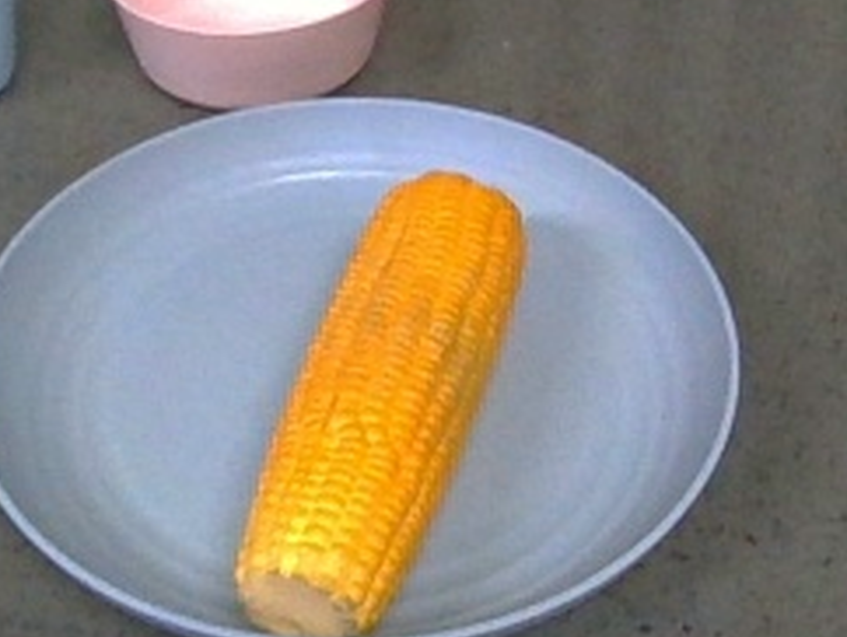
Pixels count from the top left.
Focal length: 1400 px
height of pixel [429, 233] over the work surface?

5.0cm.

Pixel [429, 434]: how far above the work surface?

4.0cm.

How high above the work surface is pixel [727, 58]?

0.0cm.

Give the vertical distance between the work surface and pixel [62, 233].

2.7cm.

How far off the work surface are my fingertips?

23.0cm.

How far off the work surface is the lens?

30.5cm.

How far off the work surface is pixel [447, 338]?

4.5cm.

